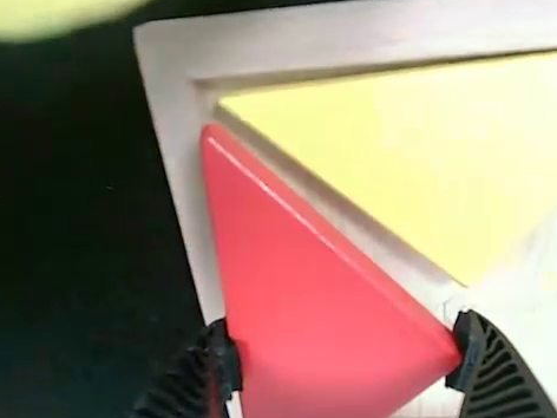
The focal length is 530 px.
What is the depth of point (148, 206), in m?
0.131
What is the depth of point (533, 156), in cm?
11.7
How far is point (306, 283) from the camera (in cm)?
11.1
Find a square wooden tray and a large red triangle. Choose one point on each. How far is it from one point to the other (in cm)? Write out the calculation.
Square wooden tray: pixel (171, 130), depth ≈ 11.8 cm
Large red triangle: pixel (301, 285), depth ≈ 11.2 cm
Offset in the image plane ≈ 4.4 cm
Depth offset = 11.8 - 11.2 = 0.6 cm
Total distance = sqrt(offset in the image plane^2 + depth offset^2) = sqrt(4.4^2 + 0.6^2) = 4.4 cm
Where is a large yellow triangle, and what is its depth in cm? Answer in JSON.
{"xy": [465, 143], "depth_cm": 11.6}
